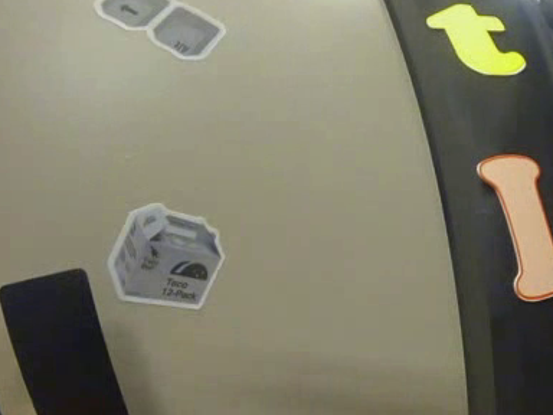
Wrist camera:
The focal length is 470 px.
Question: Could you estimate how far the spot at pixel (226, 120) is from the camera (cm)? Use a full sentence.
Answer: Seen from the camera, the spot at pixel (226, 120) lies at a depth of 25.7 cm.

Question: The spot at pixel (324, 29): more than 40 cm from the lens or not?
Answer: no

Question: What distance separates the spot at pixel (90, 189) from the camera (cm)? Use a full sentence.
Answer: The spot at pixel (90, 189) sits 24.2 cm from the camera.

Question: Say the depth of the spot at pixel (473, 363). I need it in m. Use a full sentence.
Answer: Seen from the camera, the spot at pixel (473, 363) lies at a depth of 0.251 m.

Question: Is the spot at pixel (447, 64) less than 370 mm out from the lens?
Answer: no

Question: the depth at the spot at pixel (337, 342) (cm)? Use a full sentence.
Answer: The distance between the lens and the spot at pixel (337, 342) is 24.5 cm.

